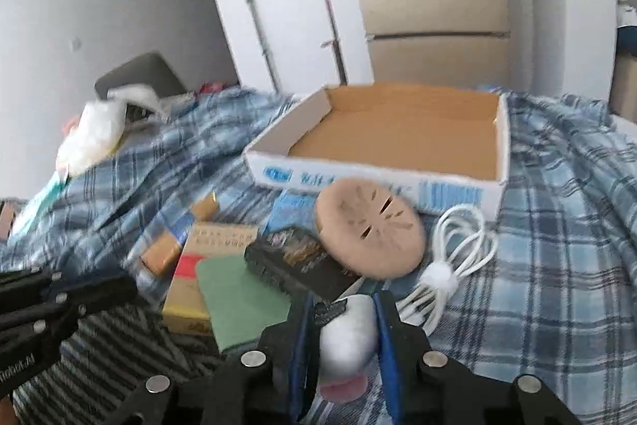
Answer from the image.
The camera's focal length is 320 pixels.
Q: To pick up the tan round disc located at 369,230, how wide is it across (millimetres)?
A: About 77 mm.
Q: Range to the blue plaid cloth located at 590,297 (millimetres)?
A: About 159 mm.
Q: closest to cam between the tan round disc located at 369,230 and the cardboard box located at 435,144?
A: The tan round disc.
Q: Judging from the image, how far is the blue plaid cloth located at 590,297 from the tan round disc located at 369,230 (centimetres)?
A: About 16.3 cm.
